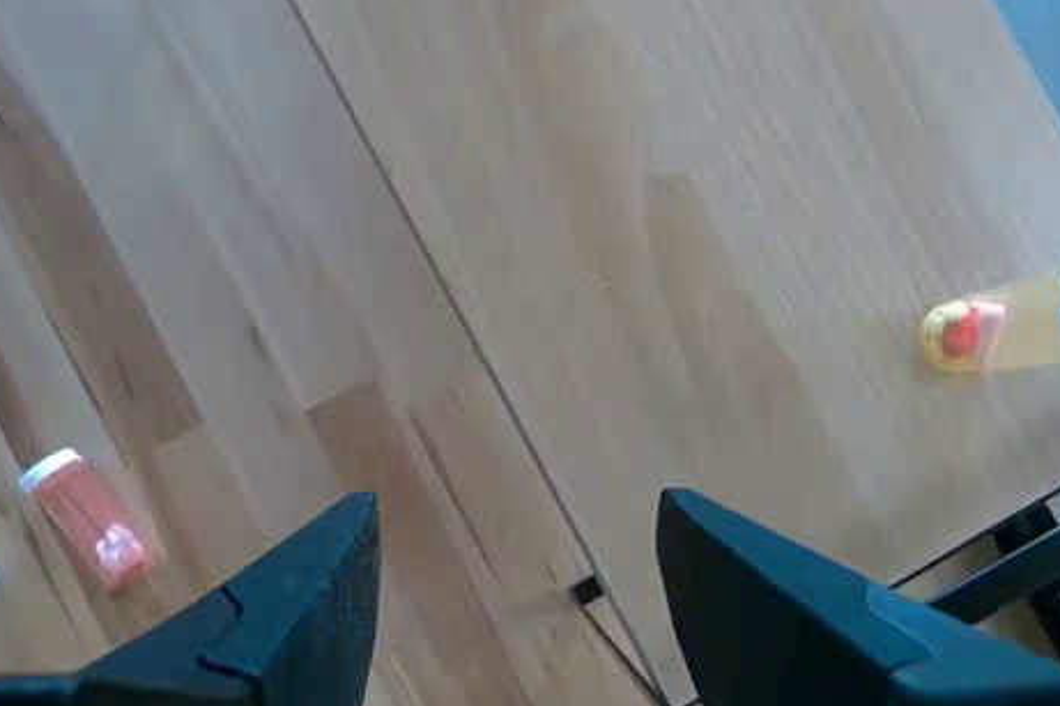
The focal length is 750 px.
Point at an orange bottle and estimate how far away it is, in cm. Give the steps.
Location: (60, 481)
Edges: (42, 460), (139, 571)
Span in the image = √((139 - 42)² + (571 - 460)²) = 147 px
True span ≈ 6.8 cm
Distance = focal length × true span / span in the image = 750 × 6.8 / 147 = 34.7 cm
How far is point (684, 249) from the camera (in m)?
0.23
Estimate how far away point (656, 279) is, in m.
0.23
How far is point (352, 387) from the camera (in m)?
0.37
